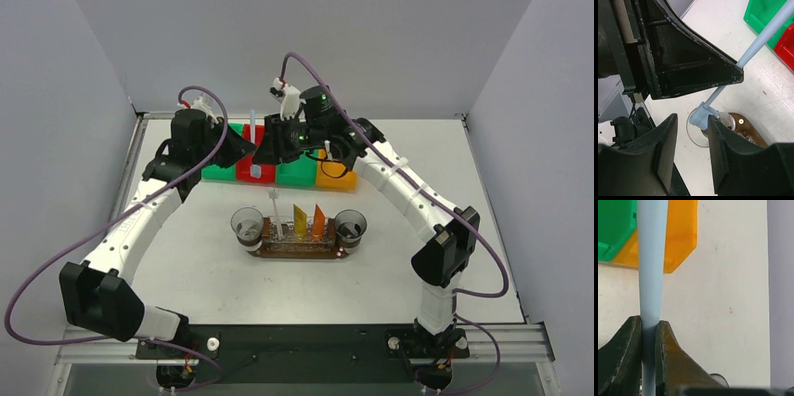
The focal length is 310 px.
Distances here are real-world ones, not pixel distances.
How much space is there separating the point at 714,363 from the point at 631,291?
26.3 centimetres

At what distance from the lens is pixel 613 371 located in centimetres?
8.2

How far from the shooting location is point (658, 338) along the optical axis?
116 millimetres

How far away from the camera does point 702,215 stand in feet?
2.044

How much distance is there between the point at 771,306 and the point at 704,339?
313mm

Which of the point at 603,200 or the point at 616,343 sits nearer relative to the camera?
the point at 616,343

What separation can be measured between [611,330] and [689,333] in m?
0.180

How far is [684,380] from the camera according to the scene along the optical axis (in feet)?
0.258

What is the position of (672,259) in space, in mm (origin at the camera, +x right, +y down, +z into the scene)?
(-37, -60, 487)

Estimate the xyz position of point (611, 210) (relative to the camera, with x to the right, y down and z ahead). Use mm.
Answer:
(-112, -116, 404)

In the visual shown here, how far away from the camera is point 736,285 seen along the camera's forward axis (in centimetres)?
72.2

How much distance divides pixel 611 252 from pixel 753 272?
0.458m

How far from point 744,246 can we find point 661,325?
64.7cm

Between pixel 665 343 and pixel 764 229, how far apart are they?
76.7cm

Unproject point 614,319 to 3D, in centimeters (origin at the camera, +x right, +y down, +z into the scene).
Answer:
(-12.1, 3.1, 45.6)

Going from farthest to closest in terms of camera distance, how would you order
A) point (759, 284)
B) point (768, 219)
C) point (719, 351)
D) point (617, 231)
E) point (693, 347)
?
point (768, 219) → point (759, 284) → point (719, 351) → point (693, 347) → point (617, 231)

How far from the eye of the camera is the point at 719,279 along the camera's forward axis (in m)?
0.670

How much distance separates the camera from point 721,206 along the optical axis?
0.676 meters

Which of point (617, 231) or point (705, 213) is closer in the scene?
point (617, 231)

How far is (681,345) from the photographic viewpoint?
573 millimetres

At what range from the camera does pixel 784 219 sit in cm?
84.8

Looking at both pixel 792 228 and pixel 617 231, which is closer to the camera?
pixel 617 231

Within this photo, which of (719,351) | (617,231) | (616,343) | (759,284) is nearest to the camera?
(616,343)
